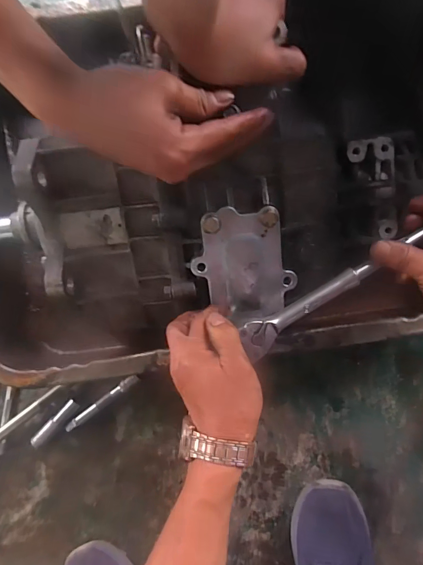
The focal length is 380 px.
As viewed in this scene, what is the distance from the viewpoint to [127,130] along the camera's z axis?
0.27 m

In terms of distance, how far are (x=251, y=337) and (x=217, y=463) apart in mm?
106

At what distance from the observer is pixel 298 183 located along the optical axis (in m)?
0.37

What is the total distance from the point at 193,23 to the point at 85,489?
555 mm

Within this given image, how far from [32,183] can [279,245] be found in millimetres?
227

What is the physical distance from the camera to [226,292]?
0.38 metres

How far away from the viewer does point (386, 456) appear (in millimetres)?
495

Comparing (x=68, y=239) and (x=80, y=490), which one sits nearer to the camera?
(x=68, y=239)

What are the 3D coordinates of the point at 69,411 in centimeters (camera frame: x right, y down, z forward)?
(-19.1, 17.8, 51.9)

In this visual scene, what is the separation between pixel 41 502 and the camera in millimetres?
530

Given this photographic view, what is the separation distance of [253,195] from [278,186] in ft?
0.08

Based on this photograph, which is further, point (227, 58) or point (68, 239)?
point (68, 239)

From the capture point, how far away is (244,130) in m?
0.29

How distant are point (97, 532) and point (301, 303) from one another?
0.44 metres

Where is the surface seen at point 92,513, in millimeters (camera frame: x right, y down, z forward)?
(-165, 323, 518)

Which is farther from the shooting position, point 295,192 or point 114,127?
point 295,192

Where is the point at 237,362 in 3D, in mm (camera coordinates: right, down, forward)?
(22, 66, 301)

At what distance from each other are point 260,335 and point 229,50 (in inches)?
8.44

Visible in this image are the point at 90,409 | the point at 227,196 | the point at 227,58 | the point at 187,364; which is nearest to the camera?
the point at 227,58

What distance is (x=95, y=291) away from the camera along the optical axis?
1.303ft

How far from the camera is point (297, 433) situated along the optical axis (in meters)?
0.51

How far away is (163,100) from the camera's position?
259 mm

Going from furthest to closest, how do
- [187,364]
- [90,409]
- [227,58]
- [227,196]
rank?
[90,409], [227,196], [187,364], [227,58]
